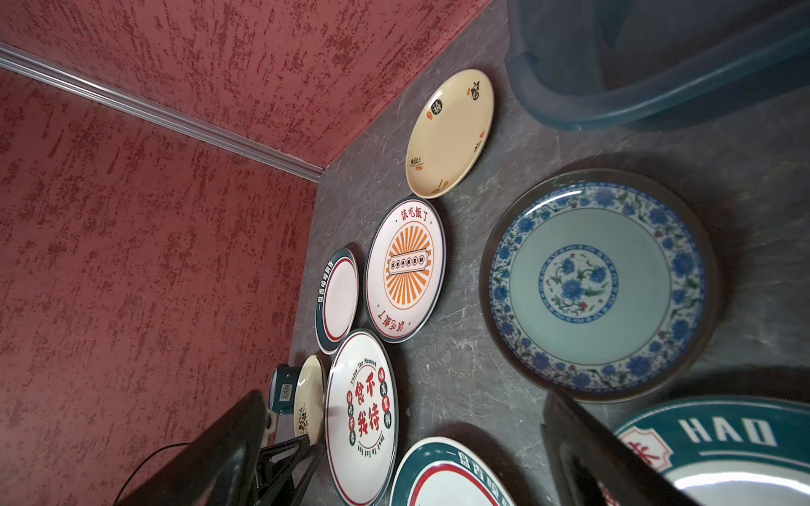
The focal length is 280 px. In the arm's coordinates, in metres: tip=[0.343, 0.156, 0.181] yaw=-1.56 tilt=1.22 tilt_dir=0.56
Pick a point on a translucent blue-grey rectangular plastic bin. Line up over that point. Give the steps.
Translucent blue-grey rectangular plastic bin: at (684, 71)
Where the gripper would land: (600, 400)
Offset right in the picture ≈ 0.096 m
Offset up in the picture ≈ 0.113 m
Picture right, in the arm's axes = (cos(yaw), sin(yaw)) = (cos(-1.56), sin(-1.56)) = (0.011, -1.000)
Picture up, in the arm's axes = (-sin(yaw), cos(yaw)) = (1.000, 0.011)
Move = offset right * picture right + offset up * picture up = 0.096 * (0.011, -1.000) + 0.113 * (1.000, 0.011) = (0.114, -0.095) m
New position = tip + move = (0.343, 0.156) + (0.114, -0.095) = (0.457, 0.061) m
Distance to move = sqrt(0.114^2 + (-0.095)^2) = 0.148 m
Lined up to begin with (within 0.02 m)? 0.148 >= 0.02, so no
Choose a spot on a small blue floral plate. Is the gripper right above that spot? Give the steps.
Small blue floral plate: at (600, 278)
Where the gripper would land: (600, 400)
Offset right in the picture ≈ 0.017 m
Offset up in the picture ≈ 0.071 m
Picture right, in the arm's axes = (cos(yaw), sin(yaw)) = (cos(-1.56), sin(-1.56)) = (0.011, -1.000)
Picture up, in the arm's axes = (-sin(yaw), cos(yaw)) = (1.000, 0.011)
Move = offset right * picture right + offset up * picture up = 0.017 * (0.011, -1.000) + 0.071 * (1.000, 0.011) = (0.071, -0.016) m
New position = tip + move = (0.343, 0.156) + (0.071, -0.016) = (0.414, 0.140) m
Distance to move = sqrt(0.071^2 + (-0.016)^2) = 0.073 m
Lined up (within 0.02 m)? 0.073 >= 0.02, so no
